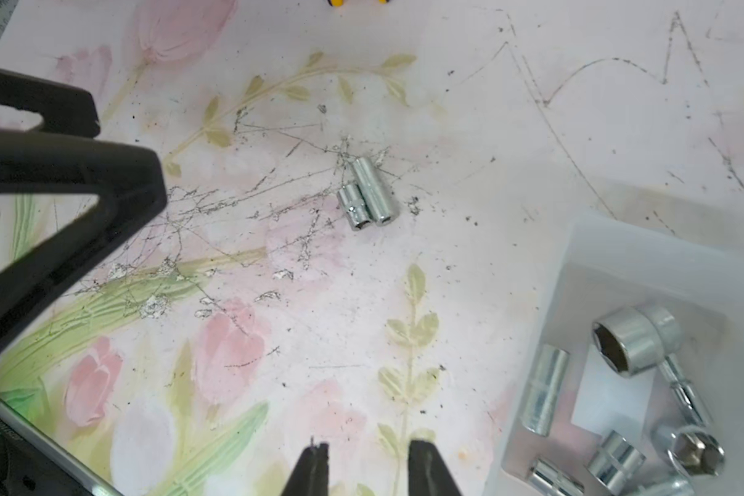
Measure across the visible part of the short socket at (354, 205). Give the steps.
Real size ≈ 3.2 cm
Opposite edges: (344, 185), (364, 225)
Size in the image = √((364 - 344)² + (225 - 185)²) = 45 px
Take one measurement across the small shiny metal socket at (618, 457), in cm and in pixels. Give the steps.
Real size ≈ 2.5 cm
Opposite edges: (600, 482), (629, 443)
Size in the image = √((629 - 600)² + (482 - 443)²) = 49 px
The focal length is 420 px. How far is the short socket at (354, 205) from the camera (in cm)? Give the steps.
Distance from the camera = focal length · real size / size in the image = 420 · 3.2 / 45 = 29.9 cm
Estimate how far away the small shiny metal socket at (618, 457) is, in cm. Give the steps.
Distance from the camera = focal length · real size / size in the image = 420 · 2.5 / 49 = 21.4 cm
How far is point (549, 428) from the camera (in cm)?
23.4
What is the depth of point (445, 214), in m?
0.294
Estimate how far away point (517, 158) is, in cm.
28.8
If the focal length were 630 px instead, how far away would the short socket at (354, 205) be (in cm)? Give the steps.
Distance from the camera = focal length · real size / size in the image = 630 · 3.2 / 45 = 44.8 cm
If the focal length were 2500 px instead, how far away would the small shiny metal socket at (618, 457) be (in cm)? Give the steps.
Distance from the camera = focal length · real size / size in the image = 2500 · 2.5 / 49 = 127.6 cm
